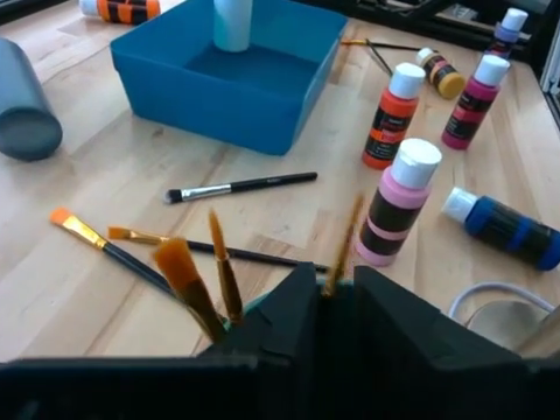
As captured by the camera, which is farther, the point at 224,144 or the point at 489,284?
the point at 224,144

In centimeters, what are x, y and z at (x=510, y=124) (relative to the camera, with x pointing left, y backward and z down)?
(-30.5, -48.1, -11.3)

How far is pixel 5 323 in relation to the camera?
22.6cm

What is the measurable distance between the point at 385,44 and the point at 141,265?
1.759 ft

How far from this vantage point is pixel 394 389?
0.072m

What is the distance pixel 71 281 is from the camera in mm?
250

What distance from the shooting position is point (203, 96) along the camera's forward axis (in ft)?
1.120

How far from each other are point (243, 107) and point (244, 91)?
0.057 ft

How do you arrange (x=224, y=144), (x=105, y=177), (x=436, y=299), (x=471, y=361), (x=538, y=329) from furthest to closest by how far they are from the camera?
1. (x=224, y=144)
2. (x=105, y=177)
3. (x=436, y=299)
4. (x=538, y=329)
5. (x=471, y=361)

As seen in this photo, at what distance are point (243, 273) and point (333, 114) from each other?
0.246 meters

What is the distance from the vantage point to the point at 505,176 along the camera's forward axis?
1.298ft

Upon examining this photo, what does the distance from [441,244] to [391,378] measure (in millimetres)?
266

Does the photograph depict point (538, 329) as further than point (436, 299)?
No

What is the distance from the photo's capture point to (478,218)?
30.7cm

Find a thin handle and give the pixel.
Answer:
(340, 251)

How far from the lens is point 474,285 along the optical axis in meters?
0.284

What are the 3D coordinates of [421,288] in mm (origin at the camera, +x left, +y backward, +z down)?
(-107, -278, 59)

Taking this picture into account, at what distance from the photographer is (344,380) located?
0.091 metres
